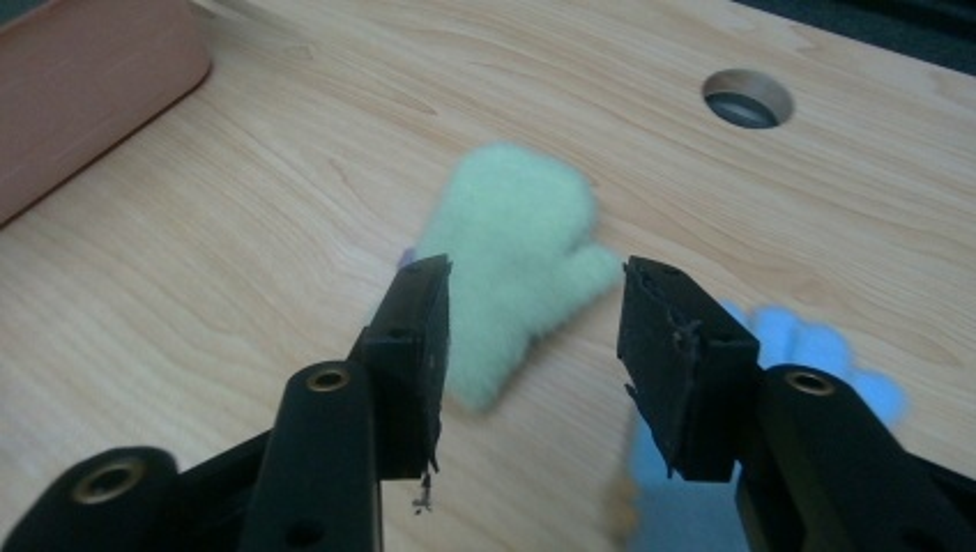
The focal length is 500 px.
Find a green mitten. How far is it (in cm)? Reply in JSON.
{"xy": [509, 226], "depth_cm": 20.6}
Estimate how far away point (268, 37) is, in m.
0.310
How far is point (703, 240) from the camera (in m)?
0.230
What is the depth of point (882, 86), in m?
0.281
